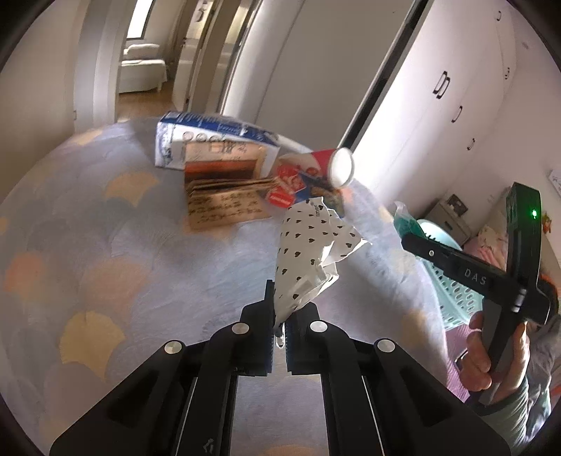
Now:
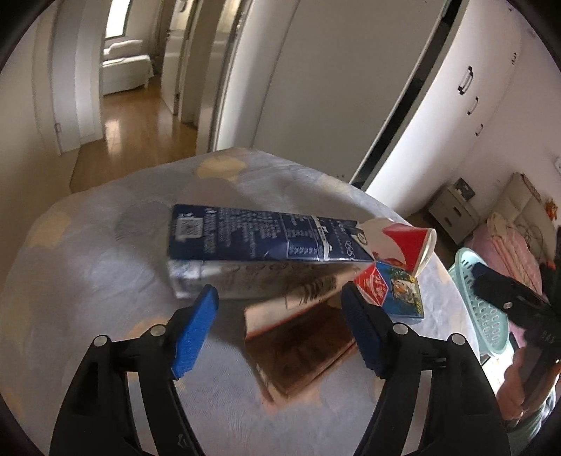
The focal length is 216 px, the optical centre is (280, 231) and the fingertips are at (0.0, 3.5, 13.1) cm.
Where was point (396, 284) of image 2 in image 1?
[314, 188]
